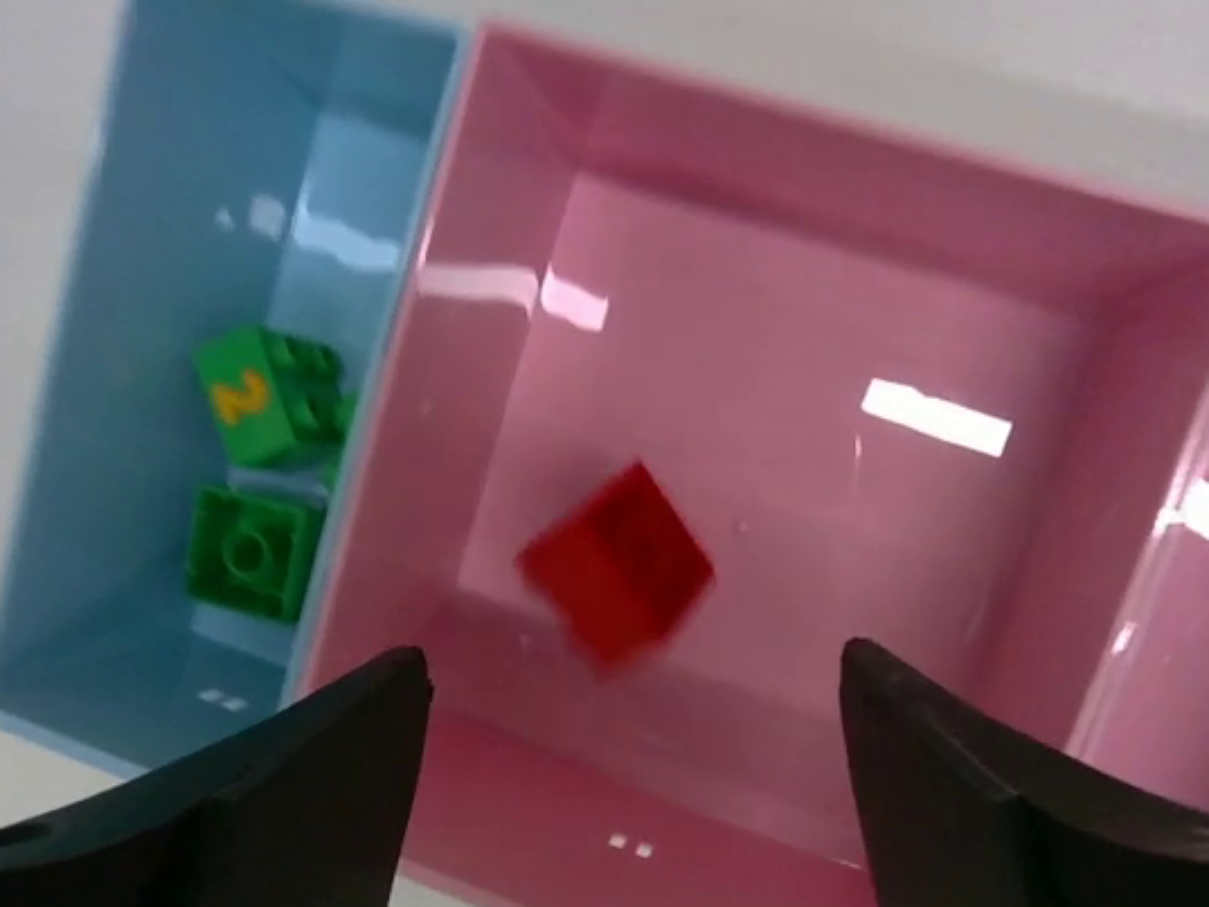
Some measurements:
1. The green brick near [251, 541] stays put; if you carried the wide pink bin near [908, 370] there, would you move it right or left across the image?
left
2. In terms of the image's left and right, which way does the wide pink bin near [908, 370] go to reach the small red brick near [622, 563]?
left
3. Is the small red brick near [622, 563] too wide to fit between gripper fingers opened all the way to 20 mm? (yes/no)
yes
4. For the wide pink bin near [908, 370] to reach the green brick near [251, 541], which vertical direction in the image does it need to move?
down
